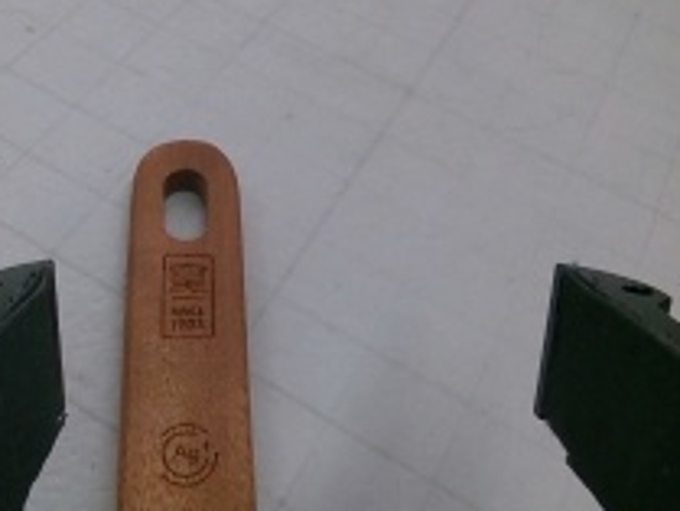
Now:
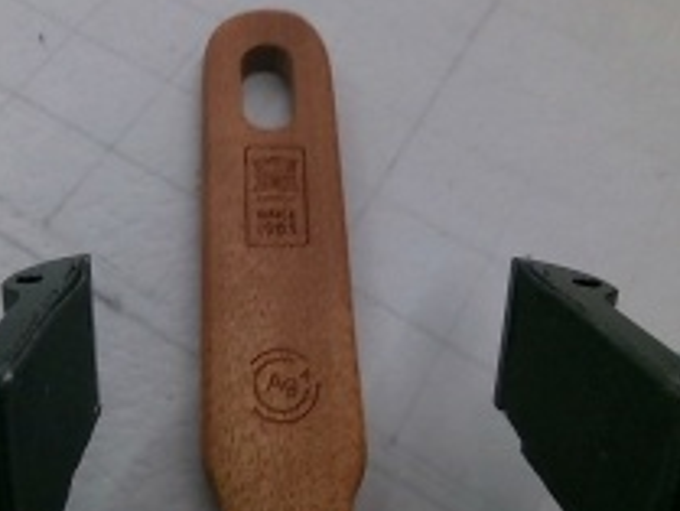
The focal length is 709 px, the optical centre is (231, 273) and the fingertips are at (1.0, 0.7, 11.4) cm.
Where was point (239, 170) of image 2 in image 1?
[158, 274]
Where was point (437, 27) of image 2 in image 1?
[331, 156]
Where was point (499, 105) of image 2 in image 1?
[380, 222]
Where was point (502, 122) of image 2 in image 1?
[383, 235]
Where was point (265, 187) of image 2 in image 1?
[179, 288]
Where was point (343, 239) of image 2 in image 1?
[243, 332]
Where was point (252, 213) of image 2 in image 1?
[167, 310]
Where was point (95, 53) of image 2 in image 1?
[43, 172]
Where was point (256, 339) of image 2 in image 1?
[166, 415]
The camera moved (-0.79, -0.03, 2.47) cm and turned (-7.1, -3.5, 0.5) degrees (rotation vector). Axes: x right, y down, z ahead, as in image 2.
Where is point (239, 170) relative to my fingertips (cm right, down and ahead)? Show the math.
Same point in image 1: (158, 274)
Lens distortion: small
Corrected for the turn = (158, 274) rotated by (7.1, 3.5, -0.5) degrees = (201, 186)
Shift in x = 201 − 239 = -38 px
Pixels from centre = 201 − 231 = -30 px
Depth = (focal length × move right − pixels from centre × move ahead) / shift = (709 × (-0.79) − (-30) × 2.47) / (-38) = (-560.11 − (-74.1)) / (-38) = -486.01 / (-38) = 12.8 cm
Right of the camera = (x − centre x) × depth / focal length = (239 − 231) × 12.8 / 709 = 0.1 cm
Down from the camera = (y − centre y) × depth / focal length = (170 − 273) × 12.8 / 709 = -1.9 cm
Offset = (right, down, depth) − fingertips = (0.1, -1.9, 12.8) − (1.0, 0.7, 11.4) = (-0.9, -2.6, 1.4) cm
Would the fingertips close on that exact spot? no
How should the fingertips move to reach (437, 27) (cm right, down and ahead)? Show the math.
Same point in image 1: (331, 156)
Lens distortion: small
Corrected for the turn = (331, 156) rotated by (7.1, 3.5, -0.5) degrees = (378, 60)
Shift in x = 378 − 437 = -59 px
Pixels from centre = 378 − 231 = 147 px
Depth = (focal length × move right − pixels from centre × move ahead) / shift = (709 × (-0.79) − 147 × 2.47) / (-59) = (-560.11 − 363.09) / (-59) = -923.2 / (-59) = 15.6 cm
Right of the camera = (x − centre x) × depth / focal length = (437 − 231) × 15.6 / 709 = 4.5 cm
Down from the camera = (y − centre y) × depth / focal length = (27 − 273) × 15.6 / 709 = -5.4 cm
Offset = (right, down, depth) − fingertips = (4.5, -5.4, 15.6) − (1.0, 0.7, 11.4) = (3.5, -6.1, 4.2) cm
Would the fingertips close on that exact spot? no
